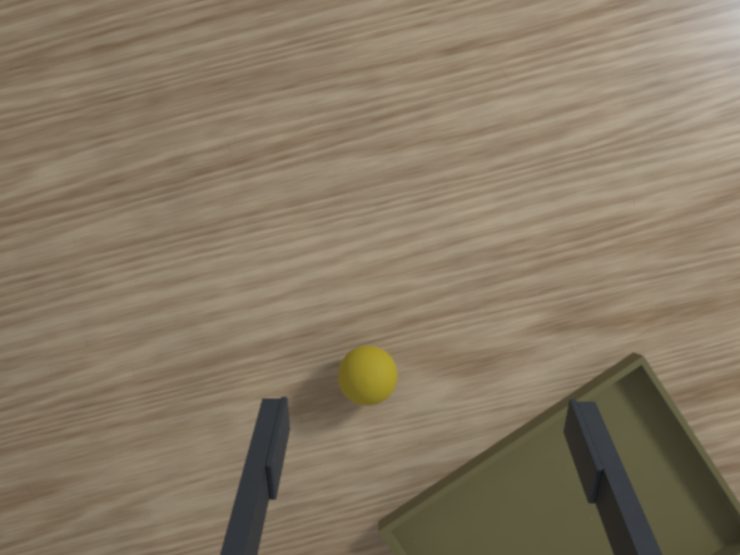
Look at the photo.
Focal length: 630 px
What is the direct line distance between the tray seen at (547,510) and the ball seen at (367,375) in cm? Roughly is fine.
~18 cm
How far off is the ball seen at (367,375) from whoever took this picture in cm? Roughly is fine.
~43 cm
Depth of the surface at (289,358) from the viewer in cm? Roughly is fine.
~47 cm
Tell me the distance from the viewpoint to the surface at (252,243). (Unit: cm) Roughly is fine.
~47 cm
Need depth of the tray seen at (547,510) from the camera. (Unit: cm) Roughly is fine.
~47 cm
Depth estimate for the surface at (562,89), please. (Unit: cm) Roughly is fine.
~47 cm
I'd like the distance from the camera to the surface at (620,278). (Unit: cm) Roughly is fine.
~47 cm
